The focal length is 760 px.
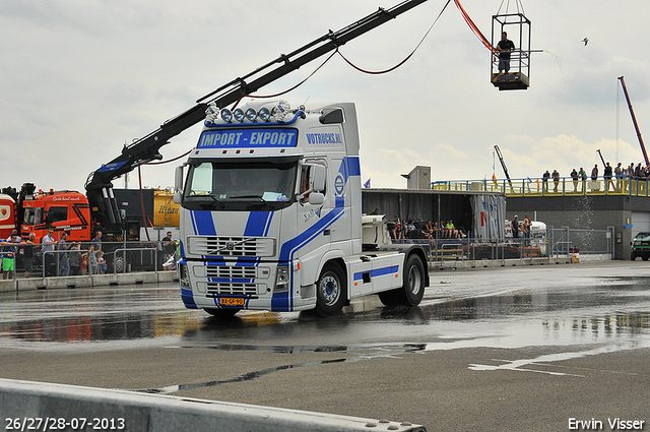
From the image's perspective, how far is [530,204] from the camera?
2055 inches

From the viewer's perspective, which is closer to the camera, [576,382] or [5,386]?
[5,386]

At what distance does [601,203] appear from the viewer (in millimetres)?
48438

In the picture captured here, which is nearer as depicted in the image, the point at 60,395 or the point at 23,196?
the point at 60,395

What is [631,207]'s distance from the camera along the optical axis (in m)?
48.4

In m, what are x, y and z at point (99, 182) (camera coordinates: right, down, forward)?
(-9.02, -1.34, 30.16)

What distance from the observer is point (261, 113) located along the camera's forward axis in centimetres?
1287

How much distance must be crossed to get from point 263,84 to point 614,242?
28.7 metres

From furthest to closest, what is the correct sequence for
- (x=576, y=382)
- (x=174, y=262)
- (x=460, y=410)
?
(x=174, y=262) > (x=576, y=382) > (x=460, y=410)

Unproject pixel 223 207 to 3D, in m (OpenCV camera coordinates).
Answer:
(-1.64, -0.13, 12.23)

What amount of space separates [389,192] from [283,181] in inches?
921

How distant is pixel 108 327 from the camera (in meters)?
12.5

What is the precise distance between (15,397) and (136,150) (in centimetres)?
2486

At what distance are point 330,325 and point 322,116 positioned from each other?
364cm

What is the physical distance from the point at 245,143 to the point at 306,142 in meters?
1.02

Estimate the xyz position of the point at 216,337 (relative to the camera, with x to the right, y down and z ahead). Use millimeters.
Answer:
(-1610, 1814, 11250)

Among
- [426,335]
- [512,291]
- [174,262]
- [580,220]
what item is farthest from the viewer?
[580,220]

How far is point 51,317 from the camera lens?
46.6 feet

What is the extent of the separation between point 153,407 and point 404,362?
4.71 metres

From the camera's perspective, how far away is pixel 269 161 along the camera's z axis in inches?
485

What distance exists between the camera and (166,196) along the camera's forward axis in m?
48.1

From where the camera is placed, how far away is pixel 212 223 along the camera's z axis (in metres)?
12.3
